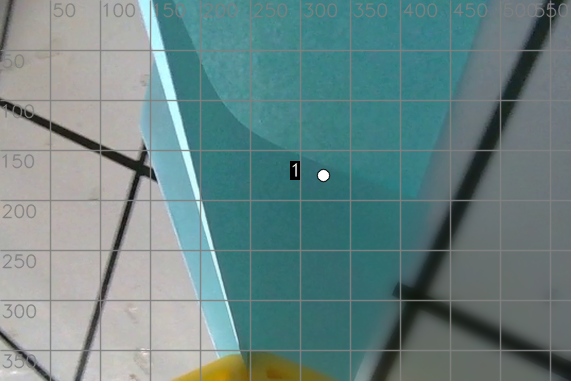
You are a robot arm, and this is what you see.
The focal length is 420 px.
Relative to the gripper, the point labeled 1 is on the right.
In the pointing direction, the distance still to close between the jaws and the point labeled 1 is 4.0 cm.
